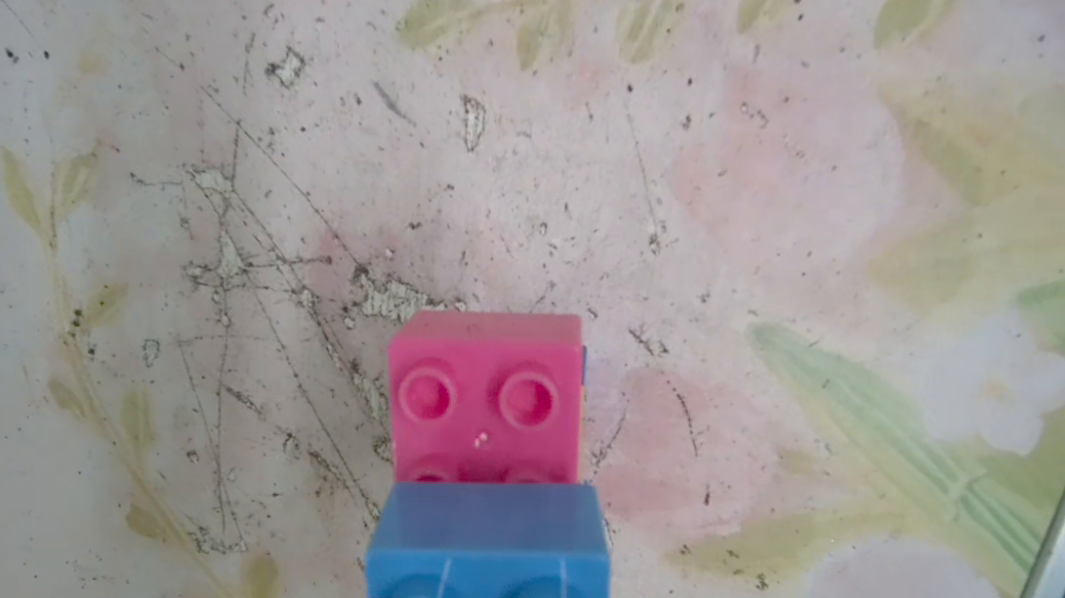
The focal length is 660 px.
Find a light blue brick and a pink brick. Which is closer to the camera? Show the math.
Light blue brick: at (489, 546), depth ≈ 8.4 cm
Pink brick: at (483, 393), depth ≈ 10.5 cm
Depths: 8.4 < 10.5
Closer to the camera: light blue brick
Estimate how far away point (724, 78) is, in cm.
19.3
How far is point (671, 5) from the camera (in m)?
0.191
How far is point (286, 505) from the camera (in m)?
0.258
